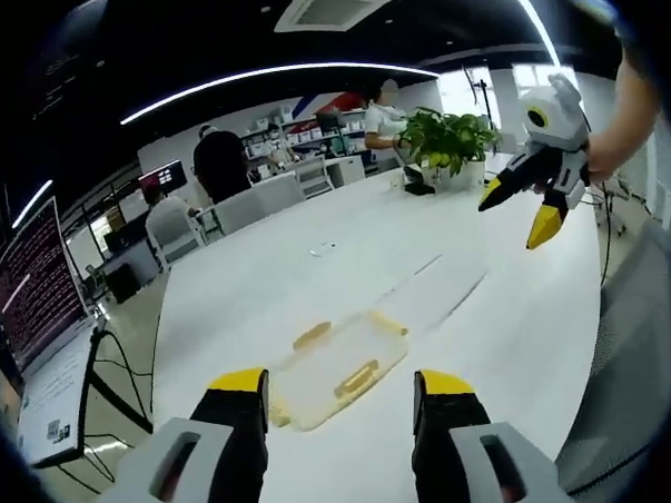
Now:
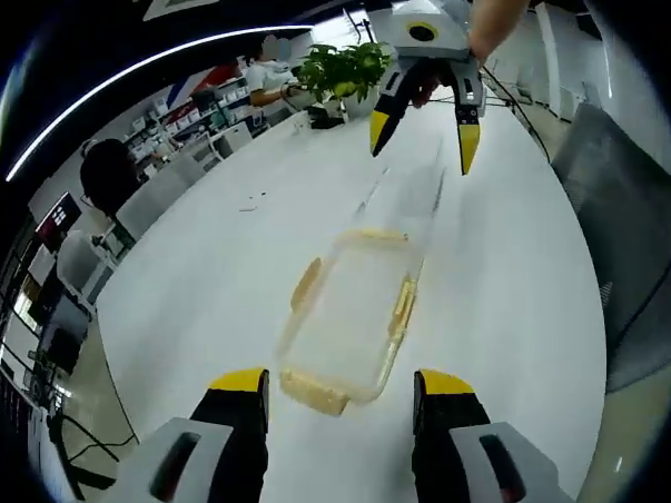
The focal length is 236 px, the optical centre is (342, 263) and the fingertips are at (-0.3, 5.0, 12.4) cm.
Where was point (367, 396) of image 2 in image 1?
[303, 427]
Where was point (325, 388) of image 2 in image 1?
[281, 410]
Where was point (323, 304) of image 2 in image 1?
[317, 355]
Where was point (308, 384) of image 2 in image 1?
[273, 404]
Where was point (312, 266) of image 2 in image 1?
[319, 326]
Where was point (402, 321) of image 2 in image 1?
[353, 391]
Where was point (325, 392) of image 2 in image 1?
[281, 411]
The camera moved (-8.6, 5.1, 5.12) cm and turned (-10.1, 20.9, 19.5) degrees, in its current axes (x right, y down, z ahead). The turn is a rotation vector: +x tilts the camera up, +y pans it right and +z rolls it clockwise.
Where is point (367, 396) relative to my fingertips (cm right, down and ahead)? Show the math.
Match in image 1: (303, 427)
Lens distortion: noticeable, but triangulation still works here
Without the rotation = (303, 427) rotated by (10.1, -20.9, -19.5) degrees = (269, 400)
Parallax in x = 269 − 367 = -98 px
Pixels from centre = 269 − 342 = -73 px
Depth = (focal length × move right − pixels from centre × move ahead) / parallax = (236 × (-8.6) − (-73) × 5.12) / (-98) = (-2029.6 − (-373.76)) / (-98) = -1655.84 / (-98) = 16.9 cm
Right of the camera ≈ 2.1 cm
Down from the camera ≈ 10.8 cm
From the fingertips = (right, down, depth) − fingertips = (2.1, 10.8, 16.9) − (-0.3, 5.0, 12.4) = (2.4, 5.8, 4.5) cm
Between the fingers? no
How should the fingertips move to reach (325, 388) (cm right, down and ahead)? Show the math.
Match in image 1: (281, 410)
Lens distortion: noticeable, but triangulation still works here
Without the rotation = (281, 410) rotated by (10.1, -20.9, -19.5) degrees = (240, 399)
Parallax in x = 240 − 325 = -85 px
Pixels from centre = 240 − 342 = -102 px
Depth = (focal length × move right − pixels from centre × move ahead) / parallax = (236 × (-8.6) − (-102) × 5.12) / (-85) = (-2029.6 − (-522.24)) / (-85) = -1507.36 / (-85) = 17.7 cm
Right of the camera ≈ -1.4 cm
Down from the camera ≈ 10.4 cm
From the fingertips = (right, down, depth) − fingertips = (-1.4, 10.4, 17.7) − (-0.3, 5.0, 12.4) = (-1.1, 5.4, 5.3) cm
Between the fingers? no
